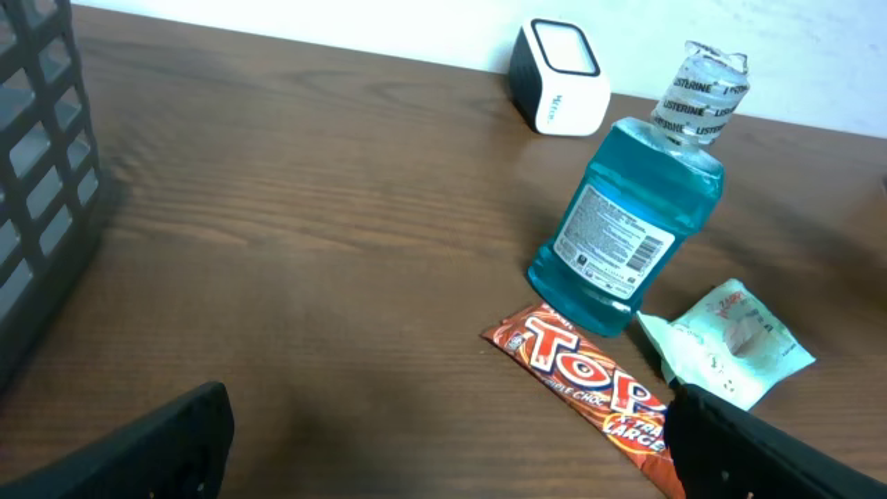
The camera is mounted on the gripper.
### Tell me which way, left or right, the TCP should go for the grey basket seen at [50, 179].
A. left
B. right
A. left

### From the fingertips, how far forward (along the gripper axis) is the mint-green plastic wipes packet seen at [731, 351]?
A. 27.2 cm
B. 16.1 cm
B. 16.1 cm

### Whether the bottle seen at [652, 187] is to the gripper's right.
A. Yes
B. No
A. Yes

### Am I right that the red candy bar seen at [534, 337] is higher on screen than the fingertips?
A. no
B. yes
B. yes

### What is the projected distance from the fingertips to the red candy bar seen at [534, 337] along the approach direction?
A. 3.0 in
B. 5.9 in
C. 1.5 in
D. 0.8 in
B. 5.9 in

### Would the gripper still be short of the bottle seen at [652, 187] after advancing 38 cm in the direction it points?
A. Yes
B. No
B. No

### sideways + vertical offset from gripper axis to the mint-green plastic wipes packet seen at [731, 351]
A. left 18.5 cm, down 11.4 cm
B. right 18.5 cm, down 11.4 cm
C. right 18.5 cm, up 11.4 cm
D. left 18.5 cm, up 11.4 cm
B. right 18.5 cm, down 11.4 cm

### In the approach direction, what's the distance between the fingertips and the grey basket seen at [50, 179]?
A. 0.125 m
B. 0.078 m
A. 0.125 m

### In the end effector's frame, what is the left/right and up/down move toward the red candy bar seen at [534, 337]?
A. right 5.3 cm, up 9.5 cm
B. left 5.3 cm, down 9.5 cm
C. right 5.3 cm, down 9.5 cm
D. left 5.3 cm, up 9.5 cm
C. right 5.3 cm, down 9.5 cm

